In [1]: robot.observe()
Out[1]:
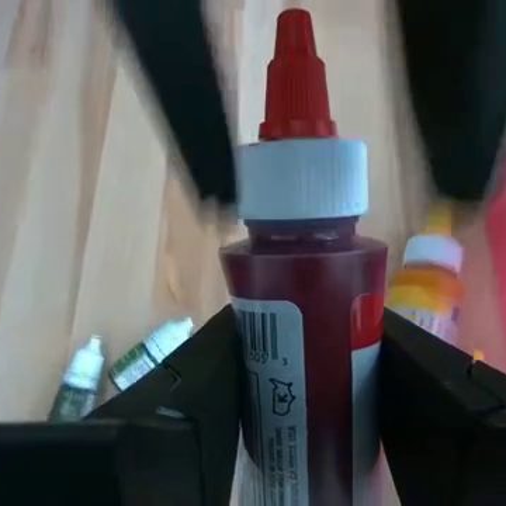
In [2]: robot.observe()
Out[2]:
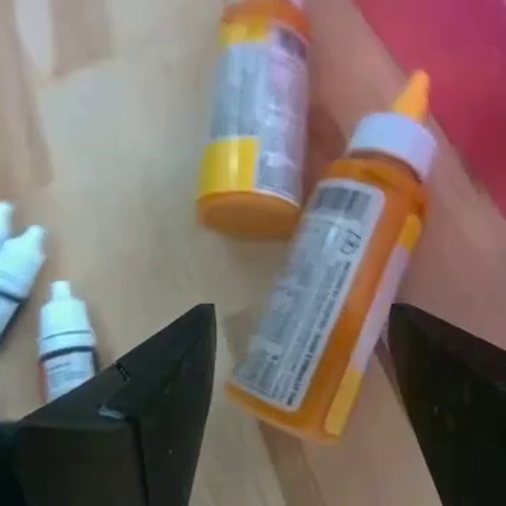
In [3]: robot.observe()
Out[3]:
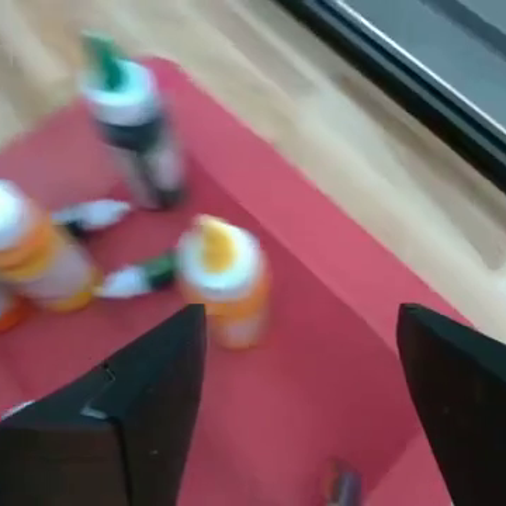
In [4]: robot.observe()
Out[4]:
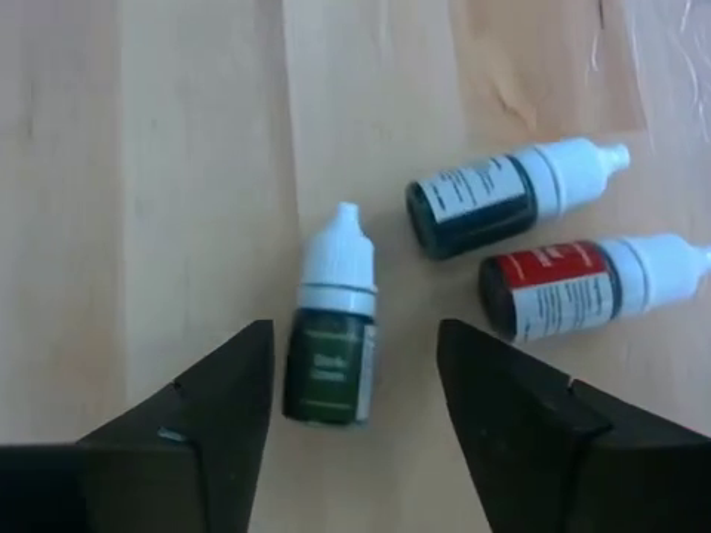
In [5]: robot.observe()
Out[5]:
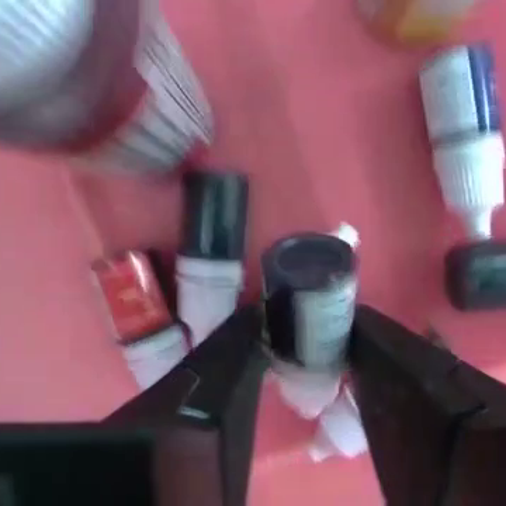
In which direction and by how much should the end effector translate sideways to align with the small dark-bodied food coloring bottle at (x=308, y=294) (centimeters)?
About 0.3 centimetres left.
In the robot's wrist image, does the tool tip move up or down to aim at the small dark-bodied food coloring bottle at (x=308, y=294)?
Should be up.
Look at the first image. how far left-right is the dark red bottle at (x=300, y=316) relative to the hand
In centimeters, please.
For the dark red bottle at (x=300, y=316): 0.5 centimetres left.
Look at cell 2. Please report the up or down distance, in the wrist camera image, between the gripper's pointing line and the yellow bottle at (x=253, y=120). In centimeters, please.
Move 4.4 centimetres up.
